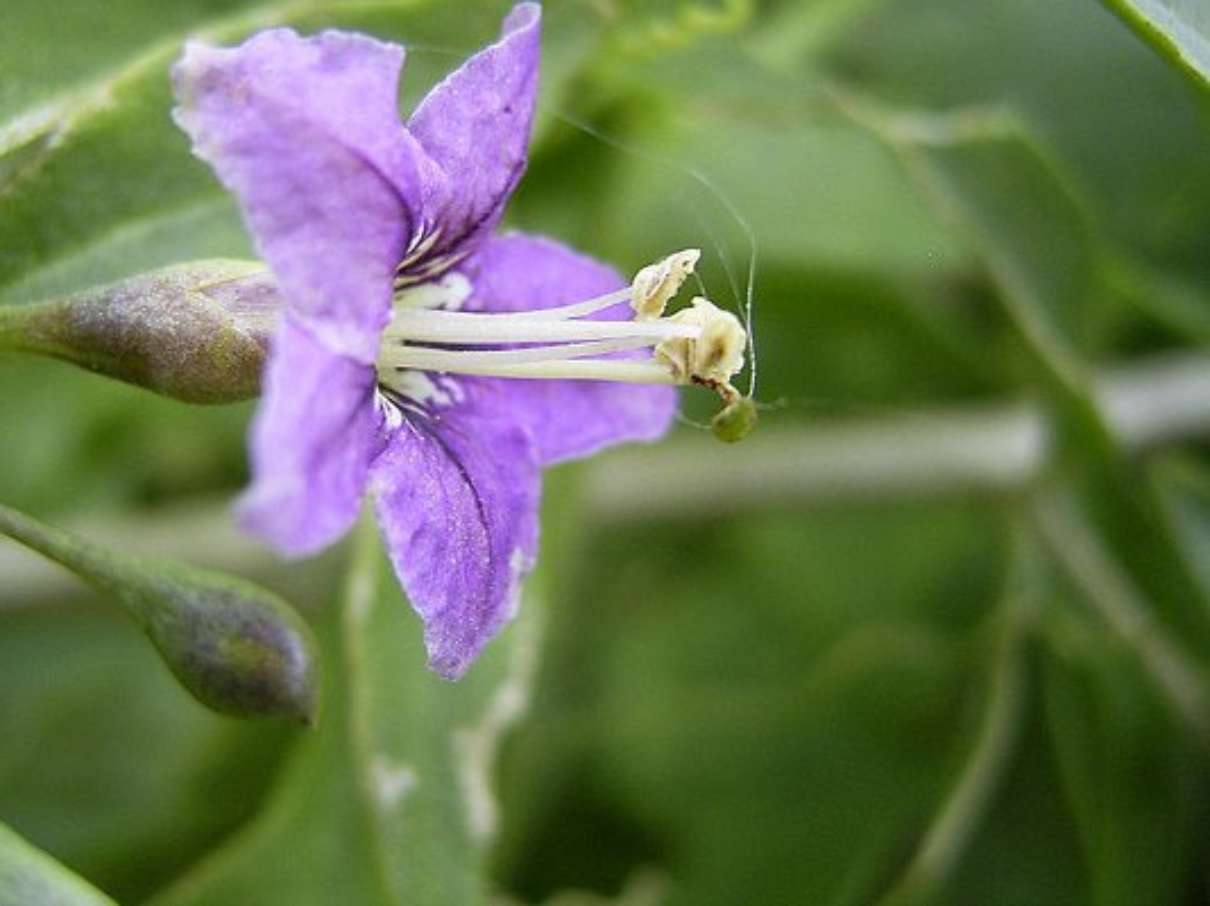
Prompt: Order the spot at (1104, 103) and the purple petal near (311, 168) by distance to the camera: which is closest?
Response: The purple petal near (311, 168)

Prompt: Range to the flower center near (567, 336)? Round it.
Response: 7 centimeters

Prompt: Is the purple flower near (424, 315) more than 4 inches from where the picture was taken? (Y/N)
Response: N

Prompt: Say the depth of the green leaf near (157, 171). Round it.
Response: 8 centimeters

